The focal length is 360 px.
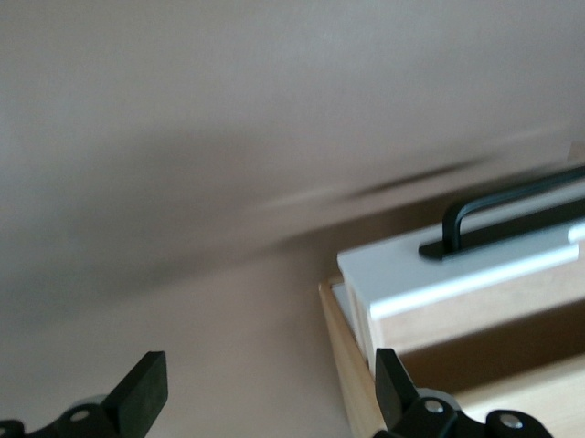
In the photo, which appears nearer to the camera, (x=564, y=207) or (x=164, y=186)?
(x=564, y=207)

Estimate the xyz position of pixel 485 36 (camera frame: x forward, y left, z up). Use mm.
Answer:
(361, -196, 192)

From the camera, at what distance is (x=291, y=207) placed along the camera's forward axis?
0.388 m

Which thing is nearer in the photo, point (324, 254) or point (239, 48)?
point (239, 48)

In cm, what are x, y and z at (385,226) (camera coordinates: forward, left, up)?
(41.4, -10.5, -0.4)

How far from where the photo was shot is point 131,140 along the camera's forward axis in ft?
1.114

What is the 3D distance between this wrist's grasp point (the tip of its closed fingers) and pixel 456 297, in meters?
0.205

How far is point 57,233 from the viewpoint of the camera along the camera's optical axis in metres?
0.357

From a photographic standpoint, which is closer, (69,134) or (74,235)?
(69,134)

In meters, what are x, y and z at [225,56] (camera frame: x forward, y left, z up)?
(0.328, 0.065, 0.156)

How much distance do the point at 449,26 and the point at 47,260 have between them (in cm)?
47.5

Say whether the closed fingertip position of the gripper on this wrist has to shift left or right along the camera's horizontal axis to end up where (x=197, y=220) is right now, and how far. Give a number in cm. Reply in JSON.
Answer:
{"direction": "left", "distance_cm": 9.3}

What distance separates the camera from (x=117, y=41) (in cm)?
31.1

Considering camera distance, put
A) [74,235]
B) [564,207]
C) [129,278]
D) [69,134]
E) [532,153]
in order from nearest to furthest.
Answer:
[564,207], [69,134], [74,235], [129,278], [532,153]

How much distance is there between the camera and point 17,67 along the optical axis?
1.003 feet

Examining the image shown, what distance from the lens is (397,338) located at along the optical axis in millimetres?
304

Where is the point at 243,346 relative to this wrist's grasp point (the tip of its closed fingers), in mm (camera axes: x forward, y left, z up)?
(275, 54, -91)

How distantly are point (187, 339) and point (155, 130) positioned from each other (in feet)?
0.803

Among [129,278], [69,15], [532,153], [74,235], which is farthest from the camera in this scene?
[532,153]

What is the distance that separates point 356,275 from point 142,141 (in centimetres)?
24.0

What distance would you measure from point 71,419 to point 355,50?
35.4 centimetres

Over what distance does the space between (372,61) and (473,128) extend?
139mm

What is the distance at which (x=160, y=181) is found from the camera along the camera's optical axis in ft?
1.170

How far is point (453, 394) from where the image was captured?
264mm

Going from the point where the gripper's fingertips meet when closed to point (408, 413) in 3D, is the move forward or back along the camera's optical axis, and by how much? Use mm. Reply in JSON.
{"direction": "back", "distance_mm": 62}

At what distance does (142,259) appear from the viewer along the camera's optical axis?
0.381m

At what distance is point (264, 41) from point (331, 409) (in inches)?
18.59
